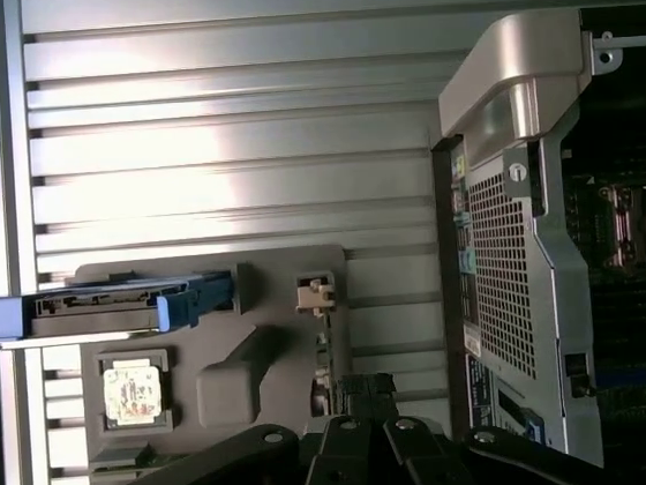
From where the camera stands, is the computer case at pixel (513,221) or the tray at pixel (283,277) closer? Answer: computer case
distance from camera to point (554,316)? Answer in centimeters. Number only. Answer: 20
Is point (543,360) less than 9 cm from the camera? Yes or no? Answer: no
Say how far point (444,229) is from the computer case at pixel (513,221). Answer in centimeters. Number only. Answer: 11
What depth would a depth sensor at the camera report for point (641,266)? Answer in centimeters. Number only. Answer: 34
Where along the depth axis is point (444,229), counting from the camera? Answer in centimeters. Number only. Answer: 35
